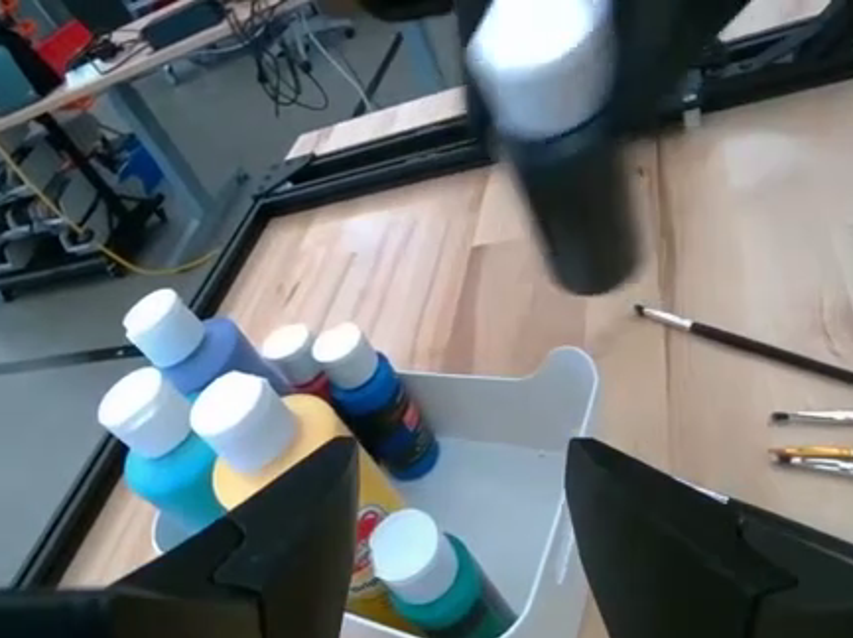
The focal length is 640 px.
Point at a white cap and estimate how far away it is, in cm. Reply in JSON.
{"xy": [243, 422], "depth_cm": 19.5}
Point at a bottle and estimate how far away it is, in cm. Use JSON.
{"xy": [375, 404], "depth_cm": 32.0}
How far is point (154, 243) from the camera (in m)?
2.96
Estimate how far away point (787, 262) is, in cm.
36.4
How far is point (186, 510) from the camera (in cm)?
23.9
